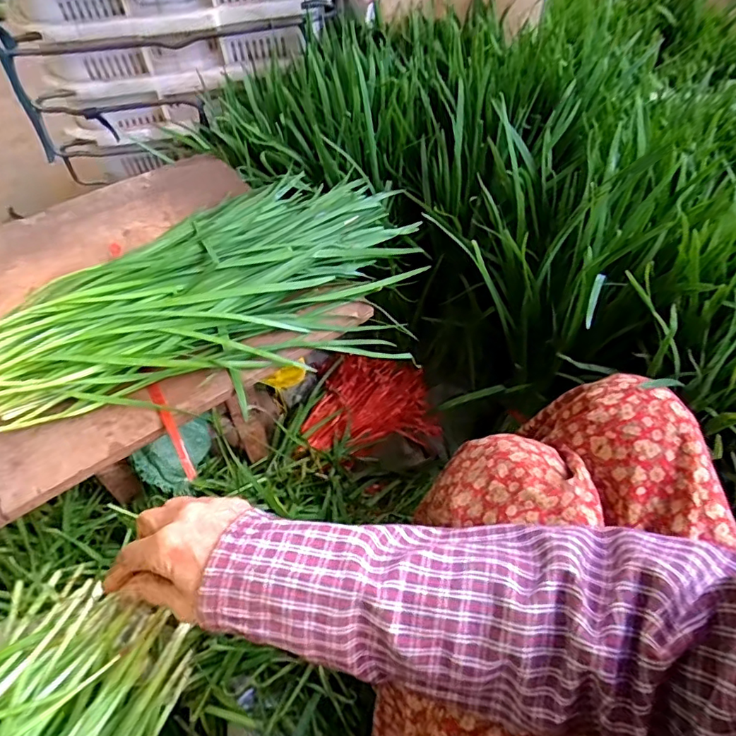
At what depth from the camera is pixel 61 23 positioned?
2.310 ft

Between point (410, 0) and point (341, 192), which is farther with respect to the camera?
point (410, 0)

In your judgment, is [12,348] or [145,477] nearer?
[12,348]

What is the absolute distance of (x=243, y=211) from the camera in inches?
22.43

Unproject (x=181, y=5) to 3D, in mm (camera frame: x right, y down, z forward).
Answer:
(-267, -521, 734)

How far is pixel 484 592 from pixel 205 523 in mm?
177

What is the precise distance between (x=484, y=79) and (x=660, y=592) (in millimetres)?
643

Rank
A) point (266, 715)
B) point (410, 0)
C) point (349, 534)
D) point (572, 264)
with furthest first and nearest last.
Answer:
point (410, 0)
point (572, 264)
point (266, 715)
point (349, 534)

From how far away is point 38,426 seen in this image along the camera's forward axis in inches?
18.82

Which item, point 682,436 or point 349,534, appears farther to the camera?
point 682,436

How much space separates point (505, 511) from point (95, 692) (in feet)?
0.986

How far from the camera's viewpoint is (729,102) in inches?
27.71

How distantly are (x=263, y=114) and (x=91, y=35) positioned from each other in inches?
9.87

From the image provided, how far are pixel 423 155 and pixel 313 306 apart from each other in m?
0.320

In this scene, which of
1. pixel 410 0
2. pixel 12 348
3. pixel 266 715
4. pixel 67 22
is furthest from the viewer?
pixel 410 0

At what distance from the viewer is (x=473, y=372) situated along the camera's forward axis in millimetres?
805

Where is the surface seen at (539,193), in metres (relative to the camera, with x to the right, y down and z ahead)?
(0.219, -0.223, 0.652)

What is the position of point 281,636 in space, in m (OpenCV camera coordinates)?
(-0.050, 0.157, 0.298)

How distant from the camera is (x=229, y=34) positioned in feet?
2.465

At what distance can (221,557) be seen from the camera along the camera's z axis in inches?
12.06

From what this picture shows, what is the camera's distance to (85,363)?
455mm

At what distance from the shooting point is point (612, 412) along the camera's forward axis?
415mm

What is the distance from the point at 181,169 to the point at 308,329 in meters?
0.374
